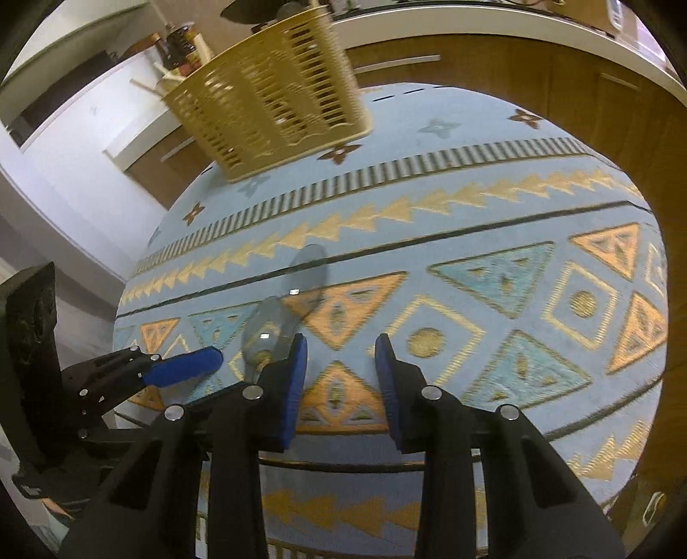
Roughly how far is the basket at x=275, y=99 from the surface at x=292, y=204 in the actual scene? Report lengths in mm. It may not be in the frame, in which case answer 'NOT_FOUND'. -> 105
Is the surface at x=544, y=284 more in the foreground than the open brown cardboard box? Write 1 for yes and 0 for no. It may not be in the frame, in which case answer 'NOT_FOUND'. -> NOT_FOUND
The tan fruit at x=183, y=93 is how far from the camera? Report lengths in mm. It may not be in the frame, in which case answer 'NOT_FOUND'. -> NOT_FOUND
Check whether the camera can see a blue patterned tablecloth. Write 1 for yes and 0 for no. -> 1
